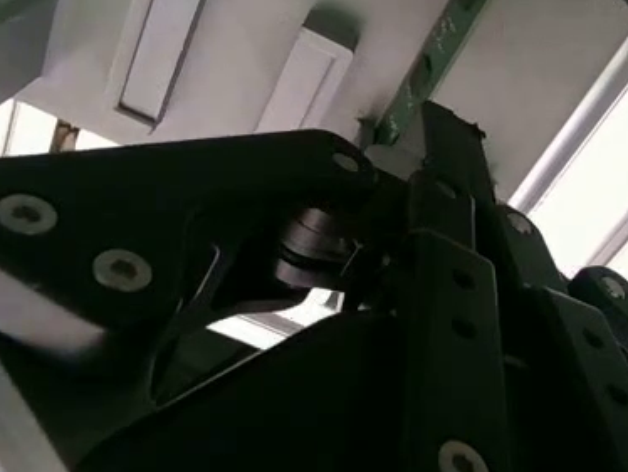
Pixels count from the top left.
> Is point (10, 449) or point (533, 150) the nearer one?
Point (10, 449).
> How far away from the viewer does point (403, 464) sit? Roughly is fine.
Point (403, 464) sits about 6 centimetres away.
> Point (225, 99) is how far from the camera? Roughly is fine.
Looks like 22 centimetres.
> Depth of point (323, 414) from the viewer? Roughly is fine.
Depth: 8 centimetres.
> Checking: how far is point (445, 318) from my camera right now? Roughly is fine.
About 9 centimetres.
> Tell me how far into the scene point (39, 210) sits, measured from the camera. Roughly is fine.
Its depth is about 8 centimetres.
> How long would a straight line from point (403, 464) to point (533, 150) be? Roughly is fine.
They're about 17 centimetres apart.
